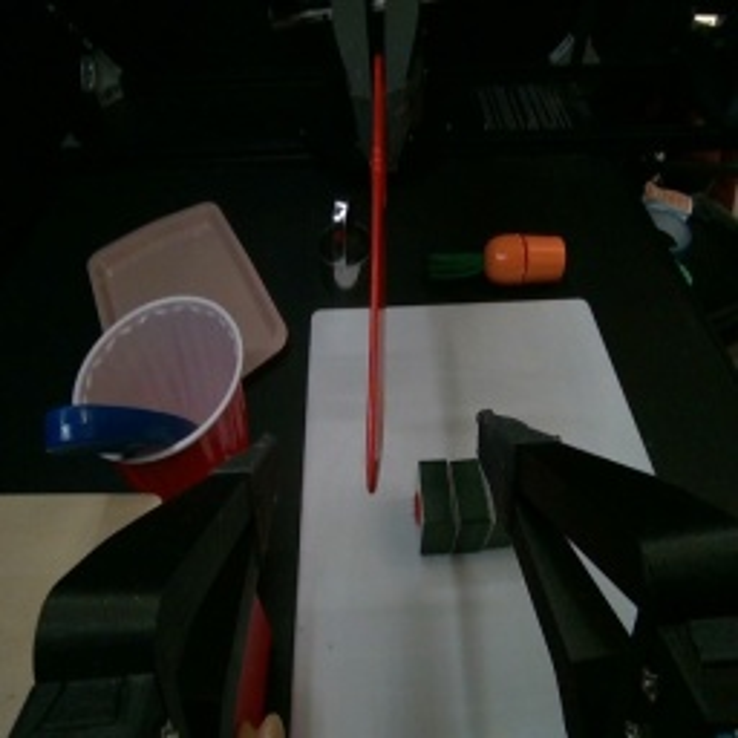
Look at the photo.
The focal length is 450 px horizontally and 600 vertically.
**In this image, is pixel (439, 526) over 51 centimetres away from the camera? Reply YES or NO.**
NO

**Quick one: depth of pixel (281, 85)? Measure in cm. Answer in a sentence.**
Pixel (281, 85) lies at roughly 72.2 centimetres from the camera.

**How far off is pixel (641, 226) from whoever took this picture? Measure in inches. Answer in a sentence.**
From where the picture was taken, pixel (641, 226) is about 20.4 inches away.

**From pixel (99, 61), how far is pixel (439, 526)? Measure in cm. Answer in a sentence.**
The estimated distance from pixel (439, 526) to pixel (99, 61) is 72.5 centimetres.

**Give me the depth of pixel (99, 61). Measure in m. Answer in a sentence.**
The depth of pixel (99, 61) is 0.664 metres.

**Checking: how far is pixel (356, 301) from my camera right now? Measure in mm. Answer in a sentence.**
In camera coordinates, pixel (356, 301) has a depth of 464 millimetres.

